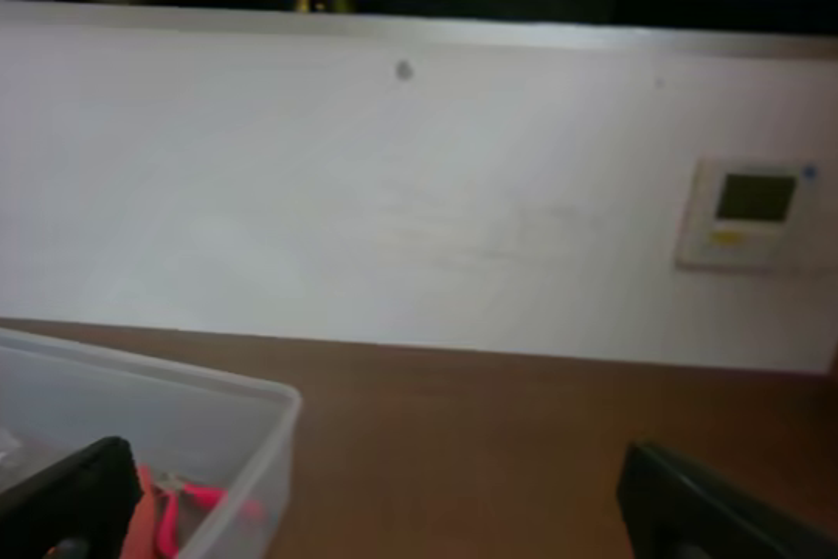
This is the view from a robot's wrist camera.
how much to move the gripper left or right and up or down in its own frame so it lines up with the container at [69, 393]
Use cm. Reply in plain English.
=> The sideways and vertical offset from the gripper's axis to the container at [69, 393] is 25.4 cm to the left and 18.9 cm down.
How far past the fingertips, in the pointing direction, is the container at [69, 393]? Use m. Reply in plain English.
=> Only counting the approach direction, the container at [69, 393] is forward of the fingertip plane by 0.264 m.
